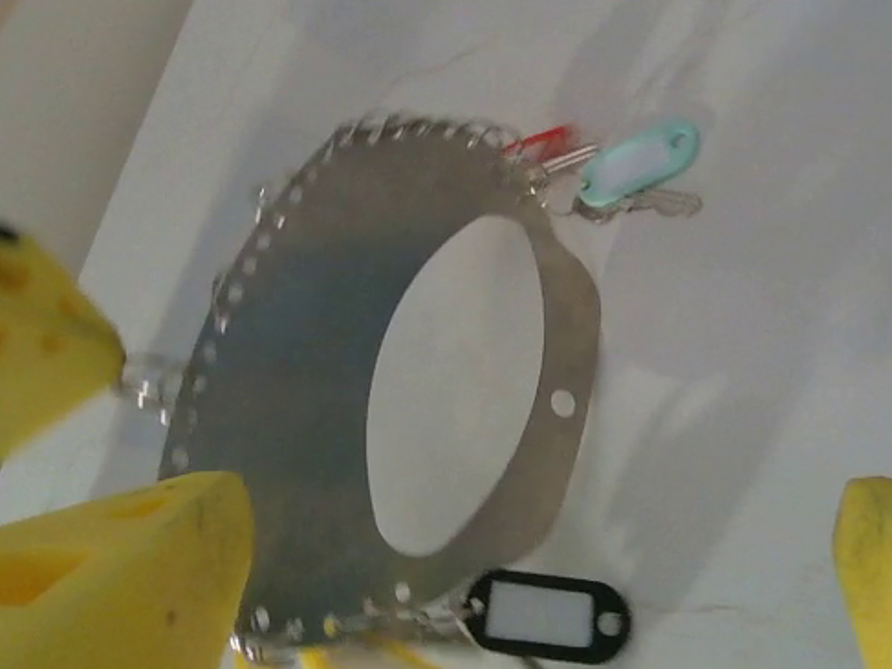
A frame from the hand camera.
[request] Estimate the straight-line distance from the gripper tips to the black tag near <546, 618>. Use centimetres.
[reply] The black tag near <546, 618> is 14.5 centimetres away.
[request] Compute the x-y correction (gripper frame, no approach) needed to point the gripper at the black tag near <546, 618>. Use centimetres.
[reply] Move 0.2 centimetres to the right and 12.4 centimetres down.
